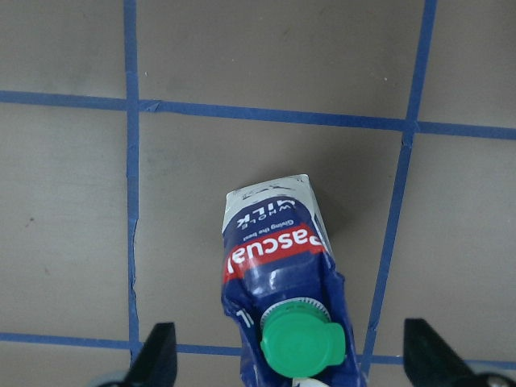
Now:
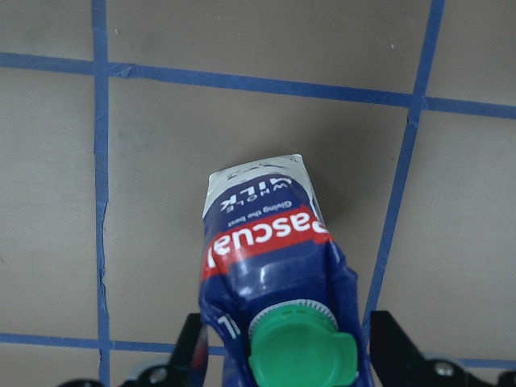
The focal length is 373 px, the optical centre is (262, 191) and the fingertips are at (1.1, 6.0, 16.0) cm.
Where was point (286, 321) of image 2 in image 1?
[289, 313]
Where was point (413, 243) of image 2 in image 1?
[412, 252]
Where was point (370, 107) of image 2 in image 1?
[368, 132]
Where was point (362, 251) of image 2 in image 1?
[365, 259]
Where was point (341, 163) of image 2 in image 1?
[344, 181]
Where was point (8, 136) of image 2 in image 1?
[53, 164]
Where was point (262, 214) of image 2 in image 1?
[270, 231]
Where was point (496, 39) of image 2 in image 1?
[480, 70]
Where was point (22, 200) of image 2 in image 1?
[64, 218]
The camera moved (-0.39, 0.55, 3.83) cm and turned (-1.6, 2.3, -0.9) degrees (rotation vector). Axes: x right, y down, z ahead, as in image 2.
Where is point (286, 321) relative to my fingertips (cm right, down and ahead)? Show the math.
In image 1: (289, 313)
Lens distortion: small
Without the rotation = (289, 313) rotated by (1.6, -2.3, 0.9) degrees = (272, 302)
Shift in y = 302 - 321 = -19 px
Pixels from centre = 302 - 191 = 111 px
Depth = (focal length * move down - pixels from centre * move ahead) / shift = (373 * 0.55 - 111 * 3.83) / (-19) = (205.15 - 425.13) / (-19) = -219.98 / (-19) = 11.6 cm
Right of the camera = (x - centre x) * depth / focal length = (286 - 262) * 11.6 / 373 = 0.7 cm
Down from the camera = (y - centre y) * depth / focal length = (321 - 191) * 11.6 / 373 = 4.0 cm
Offset = (right, down, depth) - fingertips = (0.7, 4.0, 11.6) - (1.1, 6.0, 16.0) = (-0.4, -2.0, -4.4) cm
Would closing now pinch that exact spot? no
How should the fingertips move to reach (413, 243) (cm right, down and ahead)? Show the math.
In image 1: (412, 252)
Lens distortion: small
Without the rotation = (412, 252) rotated by (1.6, -2.3, 0.9) degrees = (393, 243)
Shift in x = 393 - 413 = -20 px
Pixels from centre = 393 - 262 = 131 px
Depth = (focal length * move right - pixels from centre * move ahead) / shift = (373 * (-0.39) - 131 * 3.83) / (-20) = (-145.47 - 501.73) / (-20) = -647.2 / (-20) = 32.4 cm
Right of the camera = (x - centre x) * depth / focal length = (413 - 262) * 32.4 / 373 = 13.1 cm
Down from the camera = (y - centre y) * depth / focal length = (243 - 191) * 32.4 / 373 = 4.5 cm
Offset = (right, down, depth) - fingertips = (13.1, 4.5, 32.4) - (1.1, 6.0, 16.0) = (12.0, -1.5, 16.4) cm
Would closing now pinch that exact spot? no
